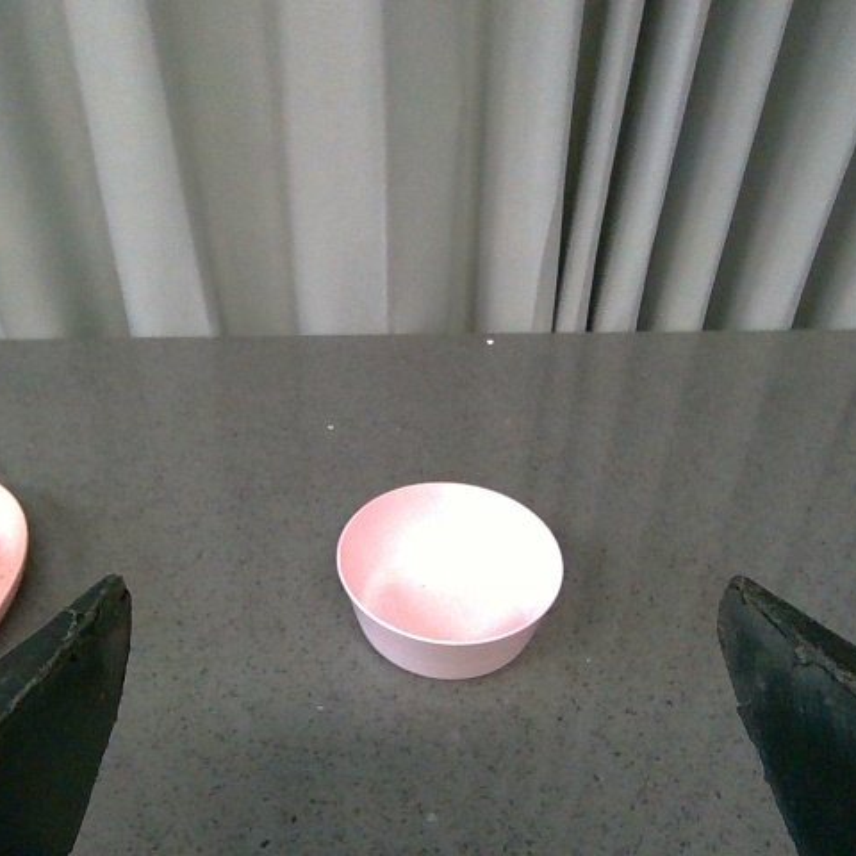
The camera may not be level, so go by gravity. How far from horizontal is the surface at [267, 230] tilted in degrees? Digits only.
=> 87
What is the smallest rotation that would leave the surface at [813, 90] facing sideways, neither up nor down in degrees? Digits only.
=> 6
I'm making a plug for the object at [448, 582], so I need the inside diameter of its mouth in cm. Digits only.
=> 12
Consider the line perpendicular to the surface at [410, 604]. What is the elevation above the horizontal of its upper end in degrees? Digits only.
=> 88
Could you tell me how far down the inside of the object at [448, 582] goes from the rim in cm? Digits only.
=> 4
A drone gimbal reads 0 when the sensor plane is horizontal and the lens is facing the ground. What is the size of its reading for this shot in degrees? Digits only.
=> 58
